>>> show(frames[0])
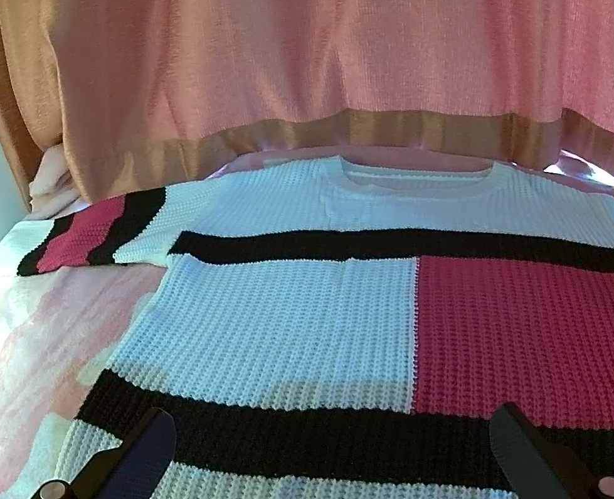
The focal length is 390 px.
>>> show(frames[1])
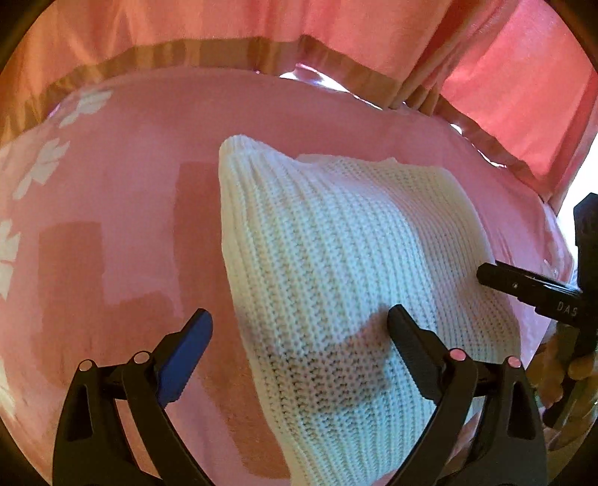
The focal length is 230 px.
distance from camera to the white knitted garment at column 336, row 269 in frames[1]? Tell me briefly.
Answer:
Depth: 115 millimetres.
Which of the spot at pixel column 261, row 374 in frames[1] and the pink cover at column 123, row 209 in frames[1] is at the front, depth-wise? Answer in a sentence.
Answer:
That would be the spot at pixel column 261, row 374 in frames[1].
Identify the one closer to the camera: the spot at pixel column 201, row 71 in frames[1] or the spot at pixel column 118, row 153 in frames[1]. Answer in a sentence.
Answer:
Pretty sure it's the spot at pixel column 118, row 153 in frames[1].
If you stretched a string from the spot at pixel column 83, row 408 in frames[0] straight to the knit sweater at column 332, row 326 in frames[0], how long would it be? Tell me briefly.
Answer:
Estimated: 191 millimetres.
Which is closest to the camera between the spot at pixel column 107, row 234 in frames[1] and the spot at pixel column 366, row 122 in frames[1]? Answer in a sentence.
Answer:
The spot at pixel column 107, row 234 in frames[1] is nearer.
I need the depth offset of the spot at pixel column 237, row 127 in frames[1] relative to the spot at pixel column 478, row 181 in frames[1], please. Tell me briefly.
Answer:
Looks like -167 millimetres.
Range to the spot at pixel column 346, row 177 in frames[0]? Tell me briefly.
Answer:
438 millimetres from the camera.
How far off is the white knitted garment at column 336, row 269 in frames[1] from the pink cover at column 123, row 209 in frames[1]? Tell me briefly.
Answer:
Roughly 181 millimetres in a straight line.
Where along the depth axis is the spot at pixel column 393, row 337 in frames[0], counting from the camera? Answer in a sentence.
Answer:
I'd say 252 millimetres.
